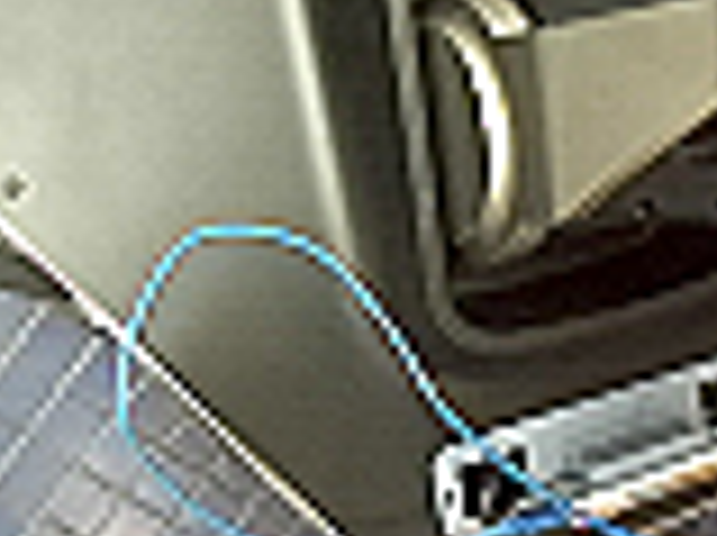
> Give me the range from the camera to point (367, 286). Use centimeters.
39.7 centimeters
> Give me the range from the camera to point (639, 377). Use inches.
18.3 inches
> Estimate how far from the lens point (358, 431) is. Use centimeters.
40.4 centimeters
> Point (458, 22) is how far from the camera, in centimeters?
34.4 centimeters
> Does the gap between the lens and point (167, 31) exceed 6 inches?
Yes
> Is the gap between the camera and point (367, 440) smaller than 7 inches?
No
